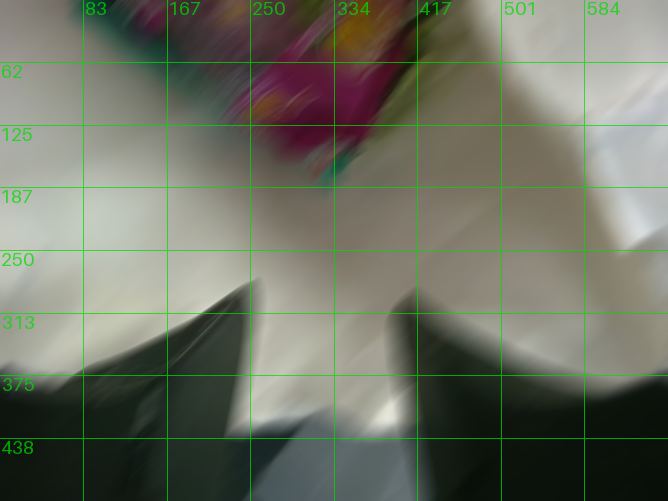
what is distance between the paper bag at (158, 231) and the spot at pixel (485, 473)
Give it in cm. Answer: Approx. 21.9 centimetres.
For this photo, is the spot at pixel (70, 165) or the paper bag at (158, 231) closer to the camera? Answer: The spot at pixel (70, 165).
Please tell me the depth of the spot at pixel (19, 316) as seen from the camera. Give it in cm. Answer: Approx. 19.2 centimetres.
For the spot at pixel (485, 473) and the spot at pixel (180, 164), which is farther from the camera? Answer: The spot at pixel (180, 164).
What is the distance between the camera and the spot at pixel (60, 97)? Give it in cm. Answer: Approx. 20.2 centimetres.
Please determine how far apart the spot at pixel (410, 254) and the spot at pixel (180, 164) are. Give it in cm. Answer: Approx. 20.8 centimetres.
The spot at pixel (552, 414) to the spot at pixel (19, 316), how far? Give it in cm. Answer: Approx. 22.6 centimetres.
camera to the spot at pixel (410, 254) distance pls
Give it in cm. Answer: Approx. 36.4 centimetres.
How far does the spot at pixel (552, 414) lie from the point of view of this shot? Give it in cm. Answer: Approx. 4.6 centimetres.
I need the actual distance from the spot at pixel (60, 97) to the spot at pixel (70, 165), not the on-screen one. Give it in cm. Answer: Approx. 3.3 centimetres.
